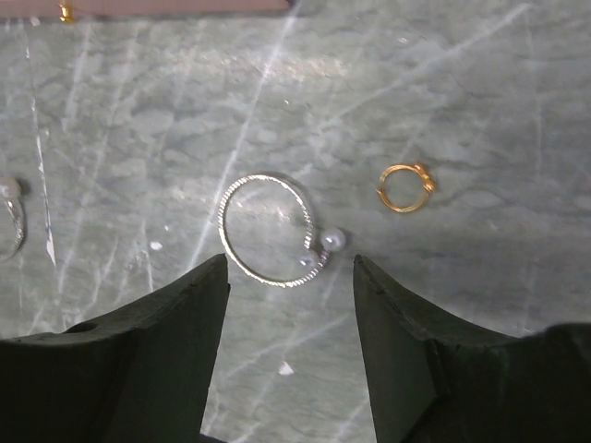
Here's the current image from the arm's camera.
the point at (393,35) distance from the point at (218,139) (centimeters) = 10
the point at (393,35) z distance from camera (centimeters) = 15
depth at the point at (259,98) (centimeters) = 18
